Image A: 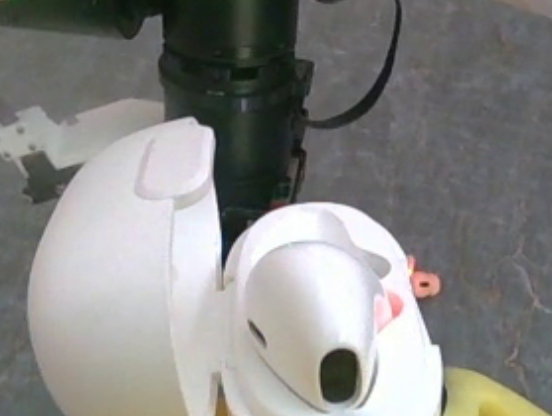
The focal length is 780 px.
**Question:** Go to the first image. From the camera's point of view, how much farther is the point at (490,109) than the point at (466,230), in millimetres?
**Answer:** 93 mm

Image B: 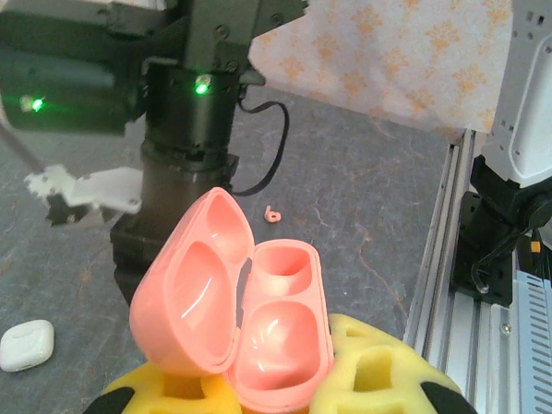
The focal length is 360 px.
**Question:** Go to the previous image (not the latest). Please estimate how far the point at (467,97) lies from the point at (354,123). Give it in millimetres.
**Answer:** 100 mm

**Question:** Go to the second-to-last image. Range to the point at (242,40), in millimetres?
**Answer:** 303 mm

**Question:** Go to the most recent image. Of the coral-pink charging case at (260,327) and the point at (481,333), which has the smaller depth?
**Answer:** the coral-pink charging case at (260,327)

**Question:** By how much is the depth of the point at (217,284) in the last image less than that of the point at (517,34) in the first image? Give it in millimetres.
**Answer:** 597 mm

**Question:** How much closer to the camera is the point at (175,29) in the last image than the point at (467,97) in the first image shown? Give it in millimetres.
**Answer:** 420 mm

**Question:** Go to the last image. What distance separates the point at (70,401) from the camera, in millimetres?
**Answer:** 329 mm

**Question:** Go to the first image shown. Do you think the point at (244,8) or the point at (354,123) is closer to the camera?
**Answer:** the point at (244,8)

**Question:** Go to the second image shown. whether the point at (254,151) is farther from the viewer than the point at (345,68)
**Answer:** nope

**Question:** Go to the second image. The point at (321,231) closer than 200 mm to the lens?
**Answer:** nope

